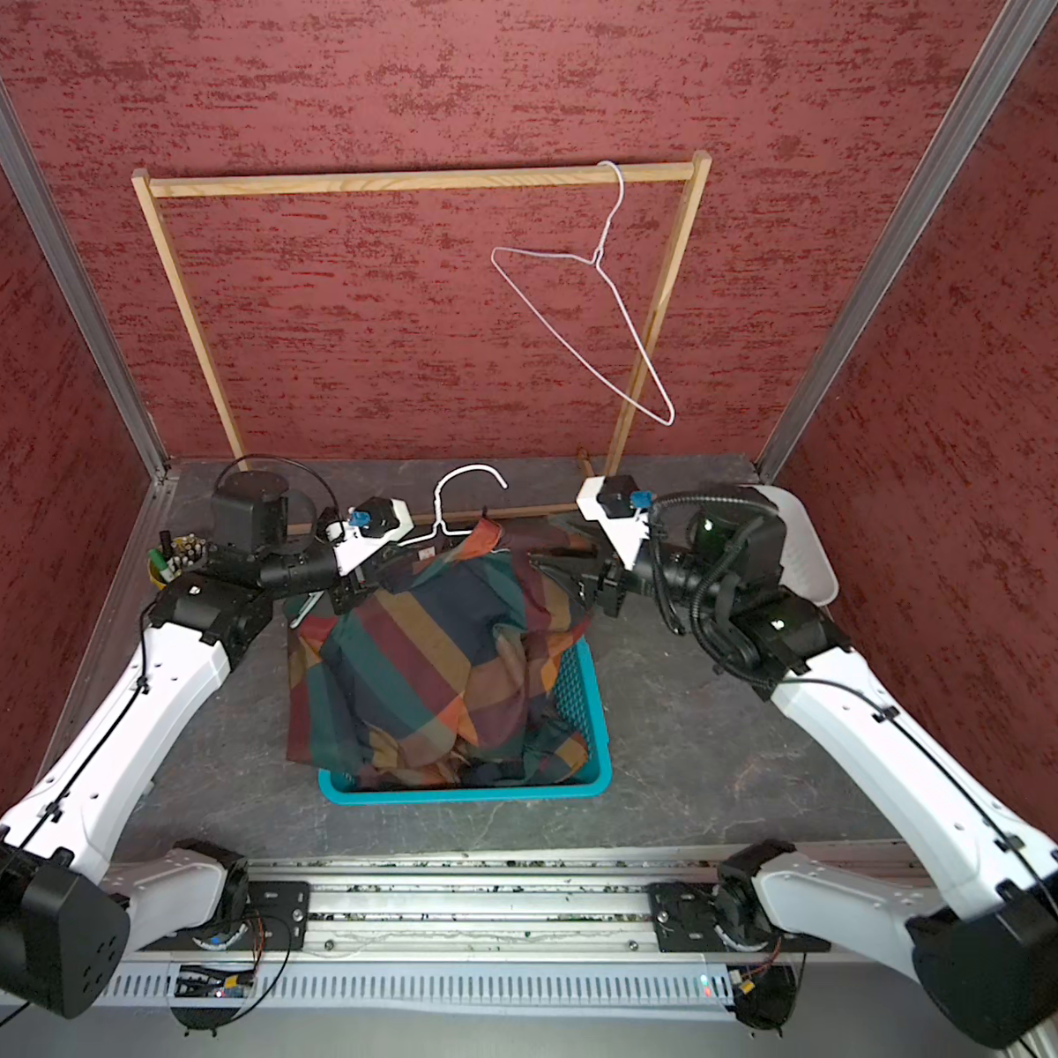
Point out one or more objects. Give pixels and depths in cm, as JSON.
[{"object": "wooden clothes rack frame", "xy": [694, 166], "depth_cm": 69.1}]
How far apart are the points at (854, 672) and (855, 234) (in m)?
0.735
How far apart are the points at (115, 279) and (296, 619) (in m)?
0.650
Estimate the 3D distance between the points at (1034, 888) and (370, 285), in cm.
94.7
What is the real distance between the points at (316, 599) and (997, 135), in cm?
99.2
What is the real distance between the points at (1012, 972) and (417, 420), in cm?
99.3
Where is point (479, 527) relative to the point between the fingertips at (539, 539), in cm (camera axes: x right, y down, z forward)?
-6.4, -1.2, 1.2
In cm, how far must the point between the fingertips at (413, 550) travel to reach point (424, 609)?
7.5
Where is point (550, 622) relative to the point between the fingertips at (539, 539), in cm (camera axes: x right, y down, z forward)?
1.8, 9.4, 3.2
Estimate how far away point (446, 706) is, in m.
0.695
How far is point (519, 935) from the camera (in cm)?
74.5
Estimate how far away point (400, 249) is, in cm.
92.4
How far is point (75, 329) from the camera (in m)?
0.996
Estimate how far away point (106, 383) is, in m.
1.087
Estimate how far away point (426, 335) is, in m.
1.036
